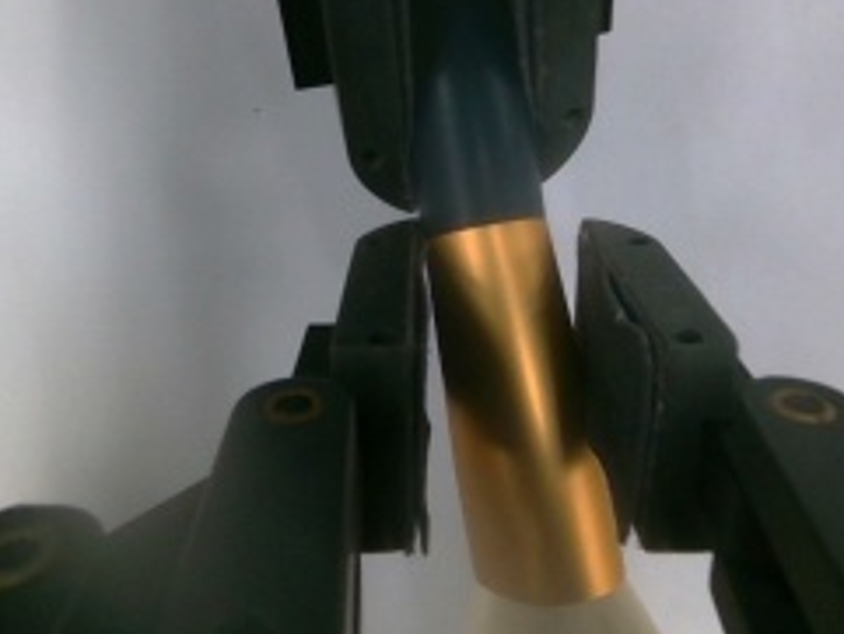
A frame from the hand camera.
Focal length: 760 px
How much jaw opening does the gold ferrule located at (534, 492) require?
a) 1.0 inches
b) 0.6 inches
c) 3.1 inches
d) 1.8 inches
b)
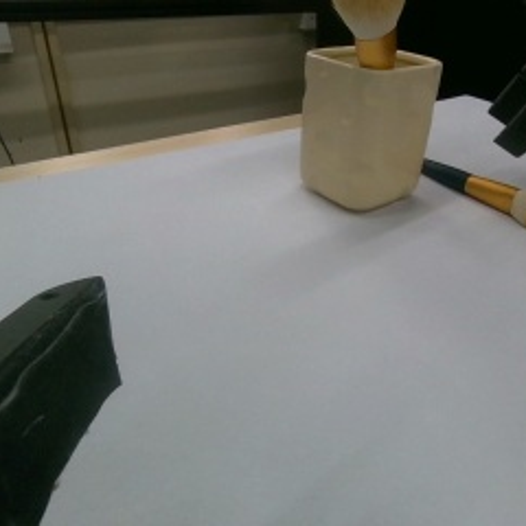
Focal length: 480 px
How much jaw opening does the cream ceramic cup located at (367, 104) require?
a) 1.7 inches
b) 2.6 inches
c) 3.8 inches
c)
